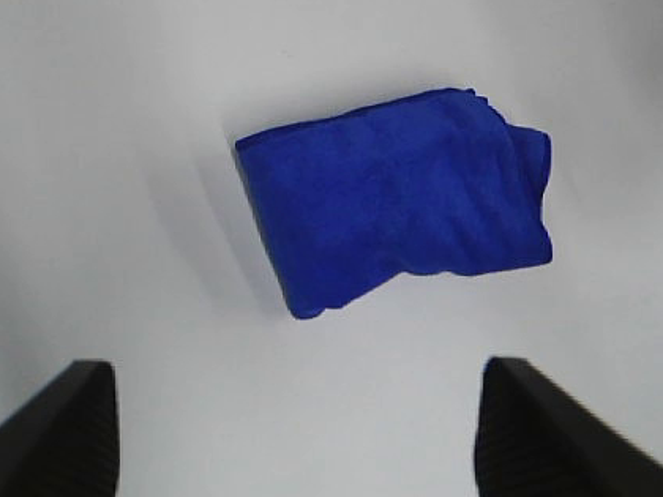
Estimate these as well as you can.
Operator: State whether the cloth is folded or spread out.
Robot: Folded.
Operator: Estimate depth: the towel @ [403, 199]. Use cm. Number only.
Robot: 42.6
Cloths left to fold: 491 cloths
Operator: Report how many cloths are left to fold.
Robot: There are 491 cloths left to fold.
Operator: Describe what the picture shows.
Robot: A folded blue cloth lies on a plain pale surface, with two dark, blurry gripper fingers at the bottom corners.
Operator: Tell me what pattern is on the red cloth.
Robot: The cloth is plain blue, not red.
